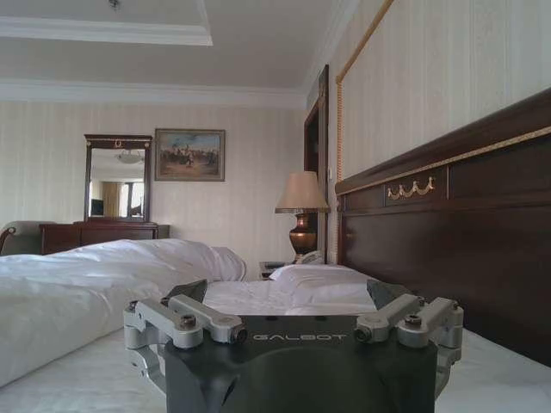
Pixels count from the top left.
- Nearer to camera: the surface at (77, 47), or the surface at (450, 169)?
[1] the surface at (450, 169) [2] the surface at (77, 47)
- 1
- What is the true 3D distance from the surface at (77, 47) to the surface at (498, 23)?
[1] 1.56 metres [2] 3.33 metres
- 2
- Can you measure the surface at (365, 19) to the surface at (450, 169)?
[1] 2.25 metres [2] 1.32 metres
- 2
- Checking: how far is the surface at (365, 19) from my camera right now?
[1] 1.00 metres [2] 1.90 metres [3] 3.60 metres [4] 0.53 metres
- 2
- How far does the camera sit from the surface at (170, 194)?
[1] 8.19 metres [2] 5.62 metres [3] 3.86 metres [4] 11.92 metres
- 3
- What's the distance between the surface at (391, 150) and the surface at (170, 194)?
[1] 2.06 metres [2] 4.06 metres [3] 5.69 metres [4] 2.89 metres
- 4
- Could you estimate how far the surface at (498, 23) is from the camera?
[1] 0.87 metres [2] 2.82 metres [3] 1.56 metres [4] 5.08 metres
- 1
- What's the camera depth reading for the surface at (391, 150)?
[1] 3.06 metres [2] 1.52 metres
- 2
